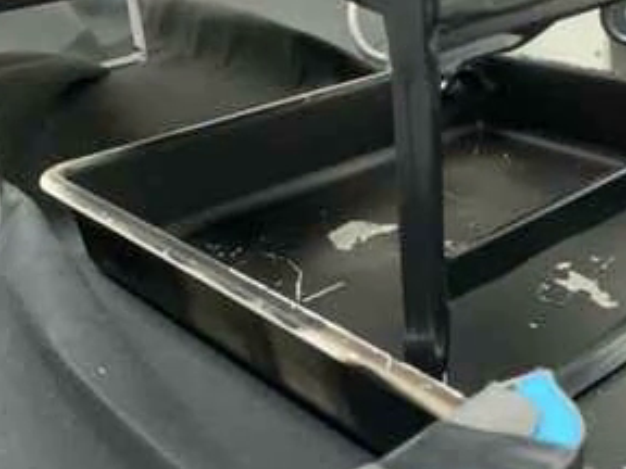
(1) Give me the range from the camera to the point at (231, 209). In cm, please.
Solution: Somewhere near 47.5 cm.
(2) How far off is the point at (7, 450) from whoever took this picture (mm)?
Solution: Around 313 mm.
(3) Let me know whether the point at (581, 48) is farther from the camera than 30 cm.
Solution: Yes
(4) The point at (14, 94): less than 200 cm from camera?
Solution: Yes
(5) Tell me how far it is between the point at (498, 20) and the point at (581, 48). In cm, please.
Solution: About 37.6 cm.
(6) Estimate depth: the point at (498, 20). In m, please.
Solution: Depth: 0.239 m.
